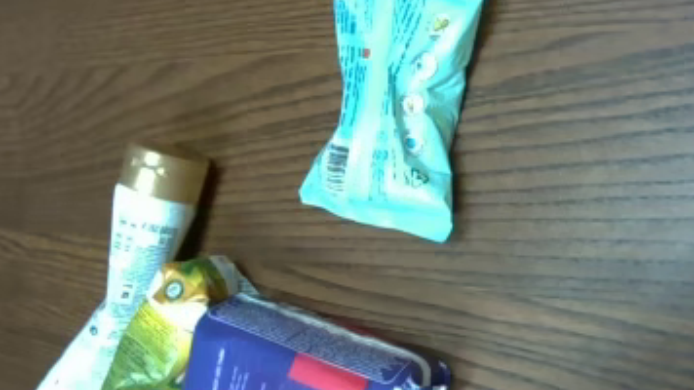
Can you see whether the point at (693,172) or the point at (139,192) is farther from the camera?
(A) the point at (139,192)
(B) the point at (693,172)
A
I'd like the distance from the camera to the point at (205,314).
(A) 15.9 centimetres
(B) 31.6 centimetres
B
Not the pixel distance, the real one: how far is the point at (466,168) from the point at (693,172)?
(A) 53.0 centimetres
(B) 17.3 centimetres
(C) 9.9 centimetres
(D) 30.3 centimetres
C
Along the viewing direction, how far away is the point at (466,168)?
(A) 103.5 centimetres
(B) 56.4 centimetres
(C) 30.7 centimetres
C
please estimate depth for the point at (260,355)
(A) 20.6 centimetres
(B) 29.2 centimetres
B
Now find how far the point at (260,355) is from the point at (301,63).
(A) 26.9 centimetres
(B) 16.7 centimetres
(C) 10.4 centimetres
B
